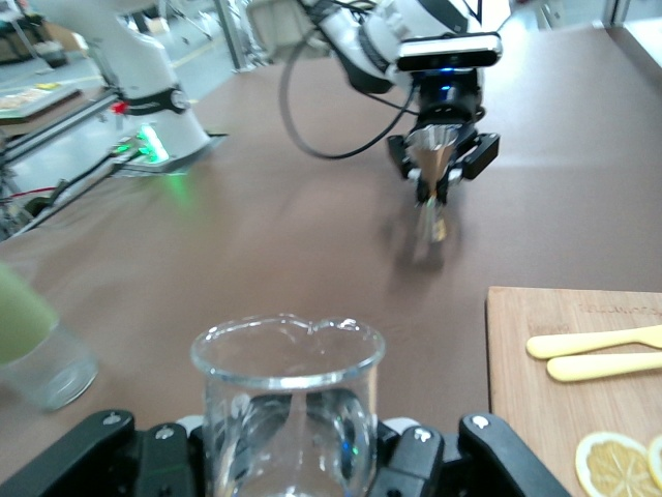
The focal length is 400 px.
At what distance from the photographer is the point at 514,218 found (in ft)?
1.778

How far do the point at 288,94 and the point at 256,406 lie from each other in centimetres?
113.9

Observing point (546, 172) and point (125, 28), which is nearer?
point (546, 172)

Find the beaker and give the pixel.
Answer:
[288, 399]

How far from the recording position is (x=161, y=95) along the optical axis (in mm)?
825

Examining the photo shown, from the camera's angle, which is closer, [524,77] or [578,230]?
[578,230]

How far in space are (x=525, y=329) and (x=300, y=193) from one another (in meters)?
0.436

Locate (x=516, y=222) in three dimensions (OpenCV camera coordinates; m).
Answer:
(0.246, -0.038, 0.536)

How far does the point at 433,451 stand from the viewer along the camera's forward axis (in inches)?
4.08

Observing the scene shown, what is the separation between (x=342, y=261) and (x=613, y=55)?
0.880 meters

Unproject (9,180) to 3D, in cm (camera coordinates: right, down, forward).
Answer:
(-106.3, -22.8, 130.2)

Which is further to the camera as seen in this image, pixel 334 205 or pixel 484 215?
pixel 334 205

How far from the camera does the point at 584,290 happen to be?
0.407 metres

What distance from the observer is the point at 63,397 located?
43.4 cm

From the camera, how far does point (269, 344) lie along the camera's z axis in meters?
0.174

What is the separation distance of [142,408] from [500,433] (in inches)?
16.22

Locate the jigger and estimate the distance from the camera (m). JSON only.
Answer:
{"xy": [432, 155], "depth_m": 0.416}

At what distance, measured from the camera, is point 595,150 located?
633 millimetres

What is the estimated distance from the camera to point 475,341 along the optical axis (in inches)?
16.00
